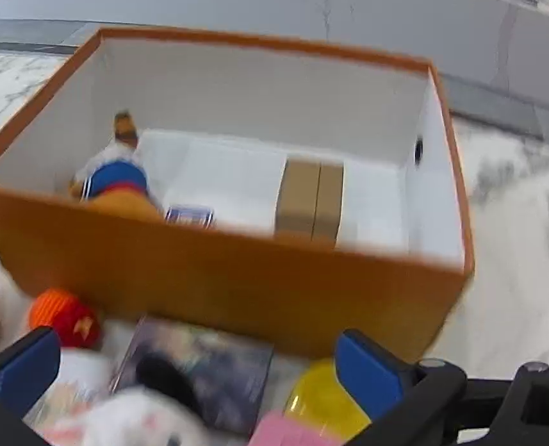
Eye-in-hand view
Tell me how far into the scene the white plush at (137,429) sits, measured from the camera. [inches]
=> Roughly 7.6 in.
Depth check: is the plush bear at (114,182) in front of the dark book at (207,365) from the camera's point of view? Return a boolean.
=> False
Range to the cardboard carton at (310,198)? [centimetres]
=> Around 32.2 cm.
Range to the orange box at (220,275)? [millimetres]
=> Maybe 249 mm.
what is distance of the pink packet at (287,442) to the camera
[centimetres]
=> Somewhere near 24.5 cm.
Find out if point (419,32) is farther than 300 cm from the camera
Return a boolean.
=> False
